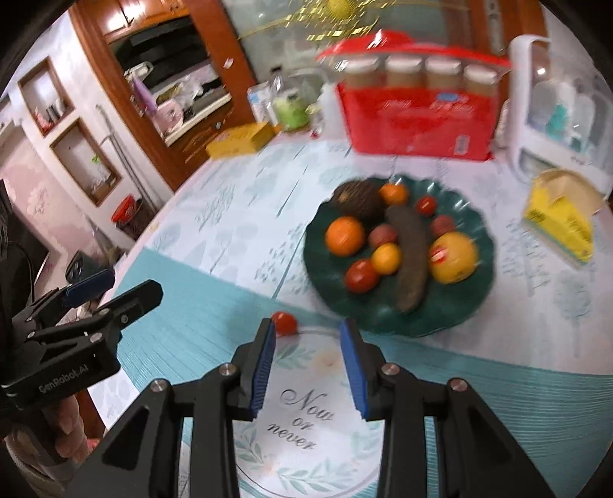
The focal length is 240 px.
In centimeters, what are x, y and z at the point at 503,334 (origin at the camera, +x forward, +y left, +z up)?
(17.9, -21.3, -7.7)

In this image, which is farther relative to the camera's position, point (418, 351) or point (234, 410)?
point (418, 351)

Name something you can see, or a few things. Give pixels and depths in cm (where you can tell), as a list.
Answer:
- long dark cucumber (410,261): 22.5 cm
- yellow box (241,140): 52.2 cm
- yellow packet (559,220)
- yellow grapefruit (454,258): 19.9 cm
- small red tomato (286,323): 24.1 cm
- dark green scalloped plate (473,303): 19.1 cm

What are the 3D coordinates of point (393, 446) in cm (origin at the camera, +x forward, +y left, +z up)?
(4.6, -2.4, -5.0)

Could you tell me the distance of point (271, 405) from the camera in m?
0.213

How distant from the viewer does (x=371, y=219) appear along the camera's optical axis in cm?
28.0

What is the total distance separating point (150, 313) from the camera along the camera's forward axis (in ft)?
1.097

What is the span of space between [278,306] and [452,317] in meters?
0.197

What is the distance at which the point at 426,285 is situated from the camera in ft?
0.773

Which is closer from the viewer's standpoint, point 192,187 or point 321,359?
point 321,359

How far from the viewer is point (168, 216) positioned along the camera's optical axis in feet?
1.646

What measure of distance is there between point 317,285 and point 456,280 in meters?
0.153

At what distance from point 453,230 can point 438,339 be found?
13.0 cm

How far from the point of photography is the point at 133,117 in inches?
30.47

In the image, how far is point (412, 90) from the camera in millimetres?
259

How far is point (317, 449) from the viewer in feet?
0.575

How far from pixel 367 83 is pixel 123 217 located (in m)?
1.399

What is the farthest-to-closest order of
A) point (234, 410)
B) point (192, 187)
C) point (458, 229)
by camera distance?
point (192, 187) > point (458, 229) > point (234, 410)
